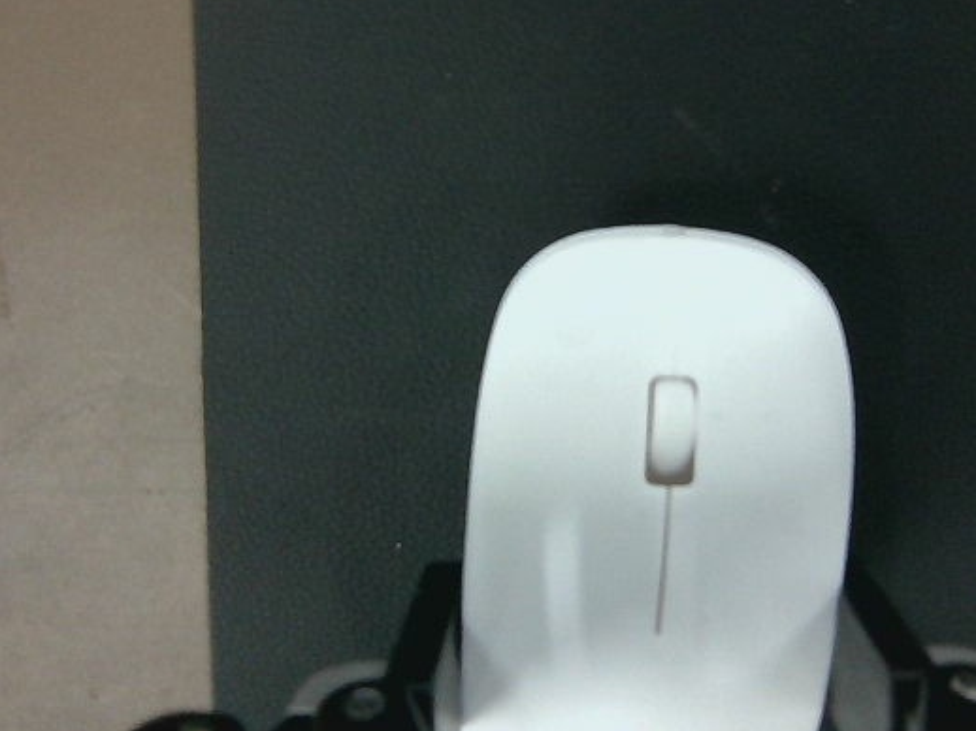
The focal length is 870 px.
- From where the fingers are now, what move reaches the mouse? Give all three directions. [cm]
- 0.1 cm right, 3.5 cm up and 2.8 cm back.
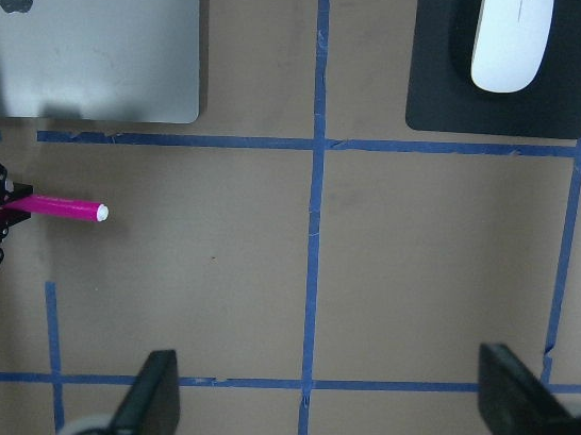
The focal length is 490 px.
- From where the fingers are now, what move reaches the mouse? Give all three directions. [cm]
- 17.2 cm right, 17.6 cm up and 25.3 cm forward.
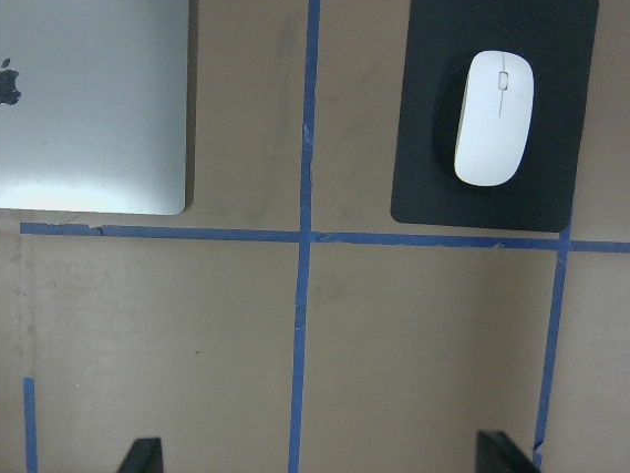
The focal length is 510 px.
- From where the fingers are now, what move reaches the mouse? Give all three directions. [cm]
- 16.8 cm right, 15.7 cm up and 28.0 cm forward.
